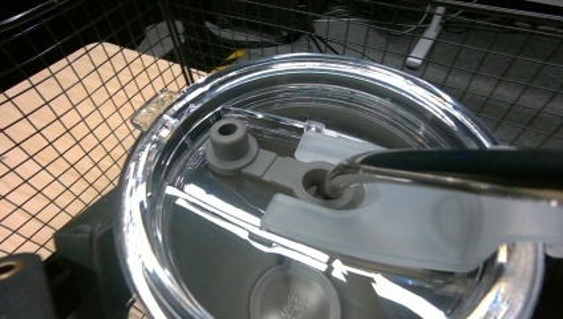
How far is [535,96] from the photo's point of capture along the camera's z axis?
1238 millimetres

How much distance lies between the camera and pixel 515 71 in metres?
1.392

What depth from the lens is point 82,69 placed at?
0.403 meters

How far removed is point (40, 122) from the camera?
1.181 feet

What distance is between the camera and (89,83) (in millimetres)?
418
